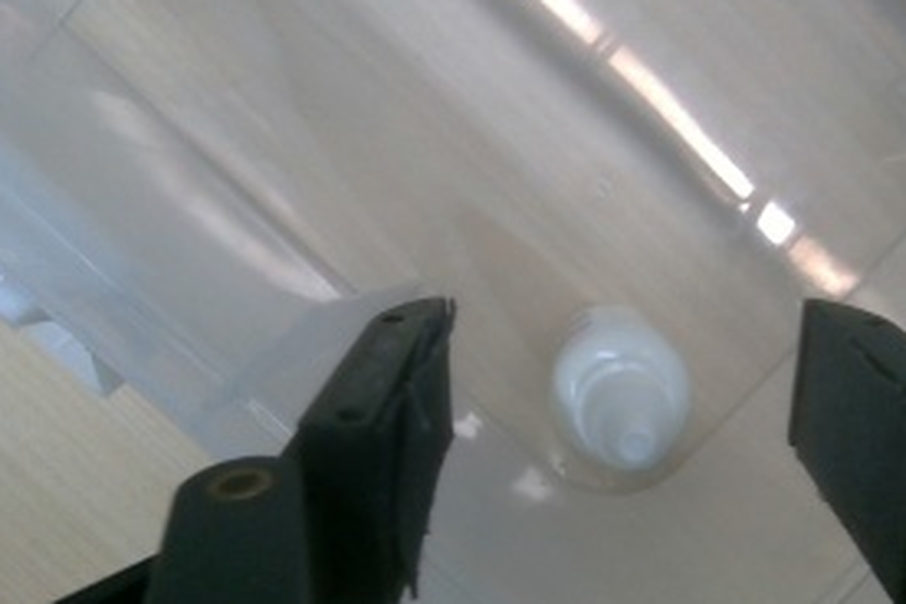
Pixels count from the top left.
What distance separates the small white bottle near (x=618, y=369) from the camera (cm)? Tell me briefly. About 20.8 centimetres from the camera.
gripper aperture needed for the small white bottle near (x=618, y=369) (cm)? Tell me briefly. Something like 4.1 centimetres.
